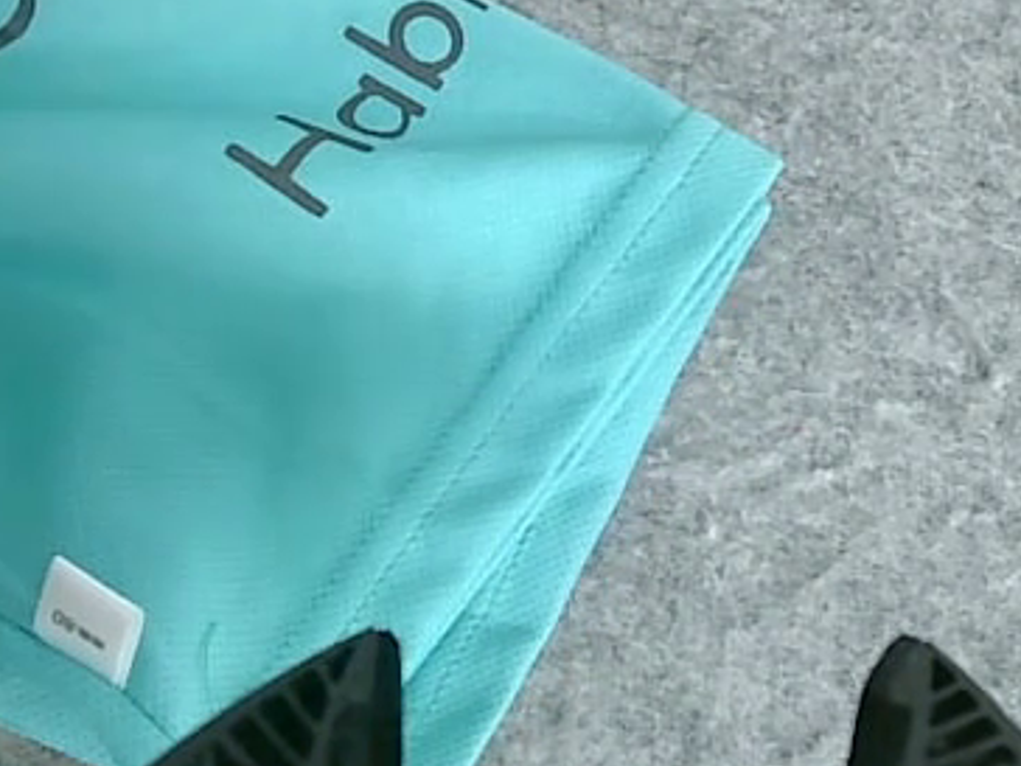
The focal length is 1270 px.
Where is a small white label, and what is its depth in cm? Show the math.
Pixel: (91, 621)
Edge pixels: (43, 592), (134, 652)
Span in the image = √((134 − 43)² + (652 − 592)²) = 109 px
True span ≈ 1.6 cm
Depth = focal length × true span / span in the image = 1270 × 1.6 / 109 = 18.6 cm
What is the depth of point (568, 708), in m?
0.211
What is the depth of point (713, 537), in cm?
22.3
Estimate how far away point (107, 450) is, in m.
0.190
